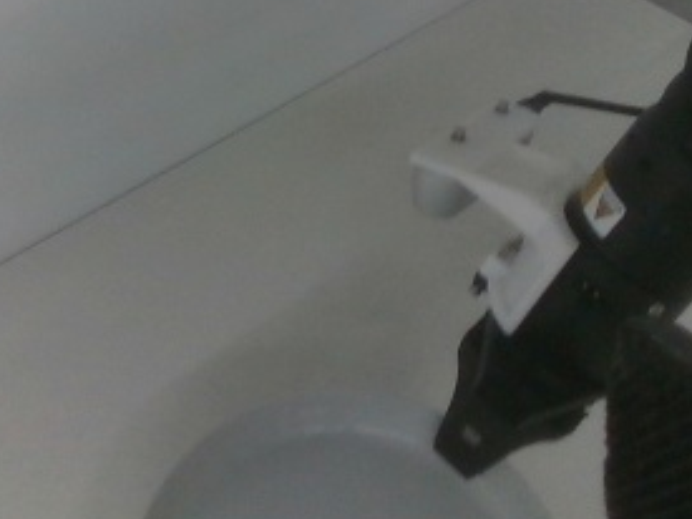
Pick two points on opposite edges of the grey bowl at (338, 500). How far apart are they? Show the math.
Actual size ≈ 18.7 cm
Opposite edges: (162, 484), (524, 484)
Apparent size = 524 - 162 = 362 px
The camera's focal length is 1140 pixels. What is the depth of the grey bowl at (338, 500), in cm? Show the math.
Distance from the camera = focal length · actual size / apparent size = 1140 · 18.7 / 362 = 58.9 cm
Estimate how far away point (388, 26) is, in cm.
83.6
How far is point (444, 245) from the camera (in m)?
0.719
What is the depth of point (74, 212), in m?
0.725
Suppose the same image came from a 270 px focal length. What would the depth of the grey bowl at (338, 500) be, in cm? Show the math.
Distance from the camera = focal length · actual size / apparent size = 270 · 18.7 / 362 = 13.9 cm
